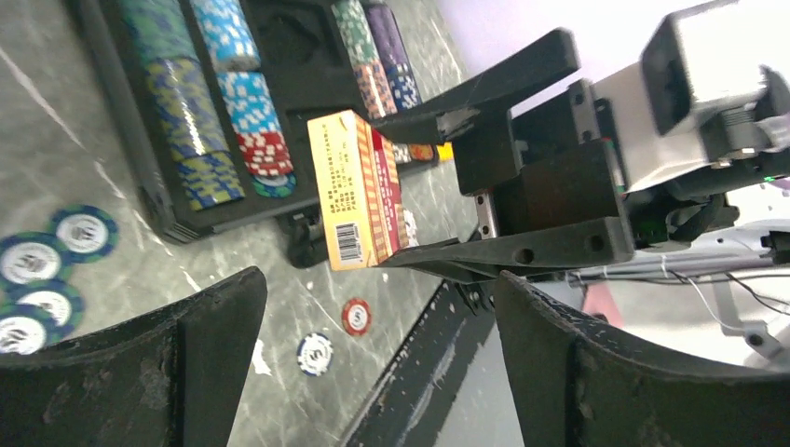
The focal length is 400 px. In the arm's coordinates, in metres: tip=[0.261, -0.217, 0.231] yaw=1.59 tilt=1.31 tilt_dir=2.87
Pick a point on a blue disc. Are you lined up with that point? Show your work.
Blue disc: pixel (83, 225)
Spot straight below the gripper: (162, 306)
Gap right in the picture ≈ -0.058 m
Gap up in the picture ≈ 0.049 m
Picture right, in the arm's axes = (cos(yaw), sin(yaw)) = (cos(1.59), sin(1.59)) = (-0.019, 1.000)
Picture up, in the arm's axes = (-sin(yaw), cos(yaw)) = (-1.000, -0.019)
Move = gap right × picture right + gap up × picture up = -0.058 × (-0.019, 1.000) + 0.049 × (-1.000, -0.019) = (-0.048, -0.059) m
New position = tip + move = (0.261, -0.217) + (-0.048, -0.059) = (0.213, -0.276) m
Distance to move = √((-0.048)² + (-0.059)²) = 0.076 m
Lined up (within 0.02 m)? 0.076 ≥ 0.02, so no
